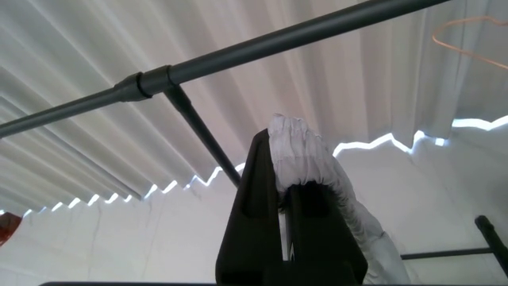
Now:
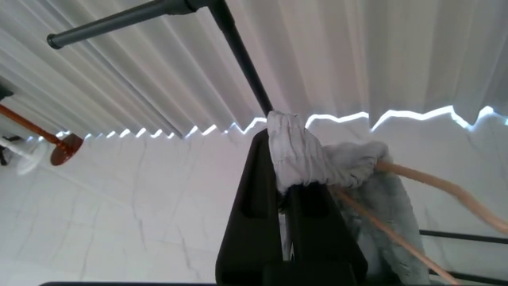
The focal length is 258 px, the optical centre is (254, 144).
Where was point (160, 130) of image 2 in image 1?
[116, 194]
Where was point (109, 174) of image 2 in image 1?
[58, 253]
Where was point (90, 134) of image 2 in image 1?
[30, 210]
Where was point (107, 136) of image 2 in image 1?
[52, 209]
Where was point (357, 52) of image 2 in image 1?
[303, 98]
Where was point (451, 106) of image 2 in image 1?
[390, 134]
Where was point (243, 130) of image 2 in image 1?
[205, 182]
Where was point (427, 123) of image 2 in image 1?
[374, 151]
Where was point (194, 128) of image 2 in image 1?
[153, 187]
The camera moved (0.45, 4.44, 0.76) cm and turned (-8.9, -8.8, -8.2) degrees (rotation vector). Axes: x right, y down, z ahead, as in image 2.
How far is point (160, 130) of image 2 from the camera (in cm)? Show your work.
Match in image 1: (116, 194)
Lens distortion: small
With the camera's turn undone = (116, 194) rotated by (8.9, 8.8, 8.2) degrees = (162, 136)
Parallax in y = 136 - 130 = 6 px, too small to triangulate
Depth by eye ≈ 203.8 cm
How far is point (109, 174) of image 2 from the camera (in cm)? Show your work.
Match in image 1: (58, 253)
Lens distortion: small
With the camera's turn undone = (58, 253) rotated by (8.9, 8.8, 8.2) degrees = (112, 178)
Parallax in y = 178 - 174 = 4 px, too small to triangulate
Depth by eye ≈ 201.9 cm
